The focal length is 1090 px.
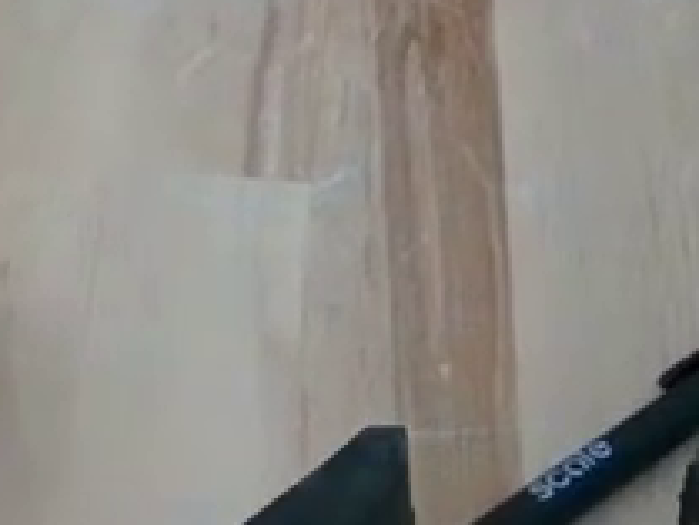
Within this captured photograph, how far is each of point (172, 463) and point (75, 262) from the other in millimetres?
53

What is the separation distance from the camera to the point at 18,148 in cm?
25.0

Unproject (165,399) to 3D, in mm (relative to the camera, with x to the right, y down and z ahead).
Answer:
(-34, 26, 207)

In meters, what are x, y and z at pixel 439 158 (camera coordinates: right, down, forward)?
(0.022, -0.024, 0.254)

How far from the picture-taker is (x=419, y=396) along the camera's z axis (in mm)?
210

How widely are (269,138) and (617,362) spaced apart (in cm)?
9.6

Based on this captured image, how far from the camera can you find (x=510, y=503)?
0.616 feet

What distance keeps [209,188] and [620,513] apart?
0.11 meters

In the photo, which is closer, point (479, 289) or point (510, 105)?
point (479, 289)

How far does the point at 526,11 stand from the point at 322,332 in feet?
0.40

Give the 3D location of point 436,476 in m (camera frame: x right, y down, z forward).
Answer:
(0.017, 0.040, 0.199)

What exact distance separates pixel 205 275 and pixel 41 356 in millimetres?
36

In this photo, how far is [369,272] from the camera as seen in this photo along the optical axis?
0.755 feet

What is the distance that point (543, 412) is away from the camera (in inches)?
8.20

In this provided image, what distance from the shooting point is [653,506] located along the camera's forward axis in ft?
0.64

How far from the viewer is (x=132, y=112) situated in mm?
260

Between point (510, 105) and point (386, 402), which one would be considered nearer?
point (386, 402)

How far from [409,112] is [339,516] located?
0.19m

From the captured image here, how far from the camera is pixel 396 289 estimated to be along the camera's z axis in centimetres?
22.7

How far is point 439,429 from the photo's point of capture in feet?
0.67
